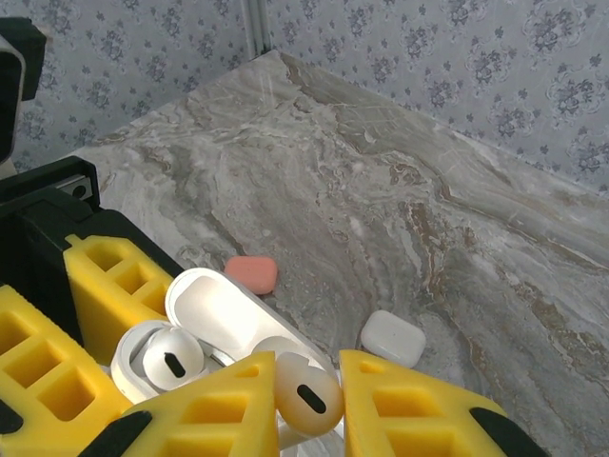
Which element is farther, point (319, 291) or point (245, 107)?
point (245, 107)

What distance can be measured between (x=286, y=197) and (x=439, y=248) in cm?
20.8

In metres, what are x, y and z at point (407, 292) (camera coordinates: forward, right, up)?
(0.412, 0.113, -0.071)

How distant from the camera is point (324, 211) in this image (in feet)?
1.61

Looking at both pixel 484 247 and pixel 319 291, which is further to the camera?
pixel 484 247

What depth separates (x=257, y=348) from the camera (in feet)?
0.35

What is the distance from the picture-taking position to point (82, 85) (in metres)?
0.62

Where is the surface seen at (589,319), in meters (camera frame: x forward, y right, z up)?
(0.382, 0.295, -0.094)

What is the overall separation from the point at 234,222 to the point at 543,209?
402 millimetres

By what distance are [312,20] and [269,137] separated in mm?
272

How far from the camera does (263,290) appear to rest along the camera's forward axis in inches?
16.04

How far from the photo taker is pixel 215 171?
21.64 inches

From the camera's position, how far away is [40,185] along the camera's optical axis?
0.14 m

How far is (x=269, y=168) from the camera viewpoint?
550 mm

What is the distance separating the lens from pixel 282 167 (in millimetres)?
549

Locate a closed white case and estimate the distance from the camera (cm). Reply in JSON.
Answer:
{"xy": [392, 338], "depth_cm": 35.9}

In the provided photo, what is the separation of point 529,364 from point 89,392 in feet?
1.27

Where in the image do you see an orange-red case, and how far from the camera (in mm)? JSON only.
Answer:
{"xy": [250, 274], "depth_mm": 412}

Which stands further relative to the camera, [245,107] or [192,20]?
[192,20]
